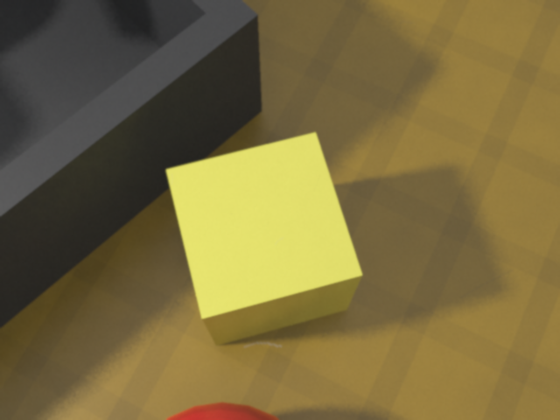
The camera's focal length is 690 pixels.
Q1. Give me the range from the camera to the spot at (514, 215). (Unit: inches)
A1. Roughly 12.2 in.

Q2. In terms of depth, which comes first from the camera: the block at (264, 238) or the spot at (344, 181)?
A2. The block at (264, 238).

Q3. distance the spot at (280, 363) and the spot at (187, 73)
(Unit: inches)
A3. Roughly 4.9 in.

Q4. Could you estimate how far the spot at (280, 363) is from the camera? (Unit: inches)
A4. Roughly 11.3 in.

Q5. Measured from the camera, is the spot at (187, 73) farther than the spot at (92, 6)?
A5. No.

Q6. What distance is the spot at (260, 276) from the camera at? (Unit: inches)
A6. Roughly 9.4 in.

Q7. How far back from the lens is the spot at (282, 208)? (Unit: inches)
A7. Roughly 9.8 in.

